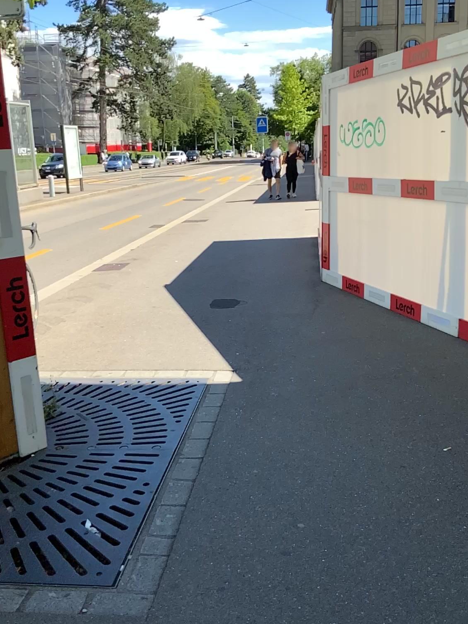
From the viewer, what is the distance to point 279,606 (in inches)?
83.5

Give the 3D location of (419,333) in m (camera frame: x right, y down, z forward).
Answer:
(1.39, 0.16, 4.95)

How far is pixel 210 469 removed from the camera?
10.1 feet

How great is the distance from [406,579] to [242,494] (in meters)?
0.82

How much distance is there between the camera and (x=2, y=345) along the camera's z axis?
10.6 ft

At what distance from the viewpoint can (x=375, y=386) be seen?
3.97m

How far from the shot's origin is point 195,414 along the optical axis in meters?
3.77

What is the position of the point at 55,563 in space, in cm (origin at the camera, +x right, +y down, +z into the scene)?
(-65, 92, 244)

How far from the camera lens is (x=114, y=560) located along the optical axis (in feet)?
7.94

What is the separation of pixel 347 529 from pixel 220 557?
50cm

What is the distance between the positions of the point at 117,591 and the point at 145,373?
2.24 metres

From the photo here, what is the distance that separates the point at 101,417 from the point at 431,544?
2054mm

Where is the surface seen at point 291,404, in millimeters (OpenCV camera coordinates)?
(329, 530, 3787)

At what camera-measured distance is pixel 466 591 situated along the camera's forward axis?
84.5 inches

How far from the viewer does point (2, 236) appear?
3.13 m

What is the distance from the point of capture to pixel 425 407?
361cm

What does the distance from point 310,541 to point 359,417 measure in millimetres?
1195
